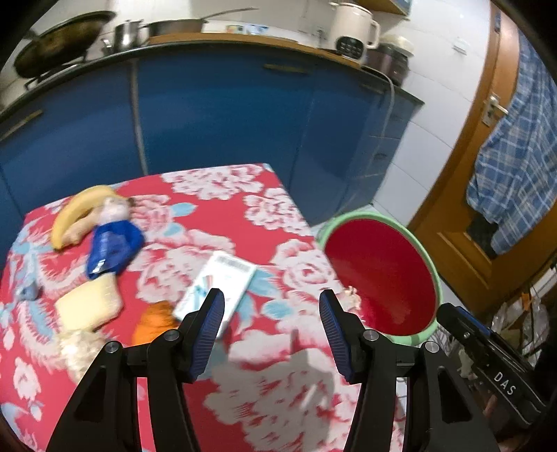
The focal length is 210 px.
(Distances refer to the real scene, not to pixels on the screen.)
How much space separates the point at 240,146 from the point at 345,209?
2.625 ft

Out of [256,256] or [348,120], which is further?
[348,120]

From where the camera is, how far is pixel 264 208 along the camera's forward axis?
32.1 centimetres

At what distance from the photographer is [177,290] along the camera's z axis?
0.21 metres

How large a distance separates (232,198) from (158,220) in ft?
0.39

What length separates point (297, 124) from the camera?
22.76 inches

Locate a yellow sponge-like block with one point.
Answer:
[88, 302]

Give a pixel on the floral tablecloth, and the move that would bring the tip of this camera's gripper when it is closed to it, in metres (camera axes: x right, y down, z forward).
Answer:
(216, 216), offset (-0.081, -0.066, 0.165)

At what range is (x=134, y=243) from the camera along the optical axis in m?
0.22

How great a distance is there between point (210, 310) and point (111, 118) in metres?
0.45

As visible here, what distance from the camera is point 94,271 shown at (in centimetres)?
17.4

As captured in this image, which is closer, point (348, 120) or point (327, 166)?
point (348, 120)

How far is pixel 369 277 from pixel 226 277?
377mm

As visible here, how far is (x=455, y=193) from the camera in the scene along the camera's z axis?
77.5cm

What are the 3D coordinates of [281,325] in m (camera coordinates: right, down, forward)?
(0.008, 0.088, 0.206)

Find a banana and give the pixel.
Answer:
(78,212)

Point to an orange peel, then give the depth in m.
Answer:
(153, 321), 0.160 m

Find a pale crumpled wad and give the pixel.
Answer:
(78,347)

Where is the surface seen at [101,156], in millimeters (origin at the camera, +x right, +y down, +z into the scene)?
(-374, -177, 331)

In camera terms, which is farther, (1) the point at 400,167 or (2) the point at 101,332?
(1) the point at 400,167

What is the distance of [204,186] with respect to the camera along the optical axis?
338 millimetres

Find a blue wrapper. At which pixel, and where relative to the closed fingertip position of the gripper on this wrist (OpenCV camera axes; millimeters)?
(113, 249), offset (-184, -22, 67)

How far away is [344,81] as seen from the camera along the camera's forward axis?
519 mm
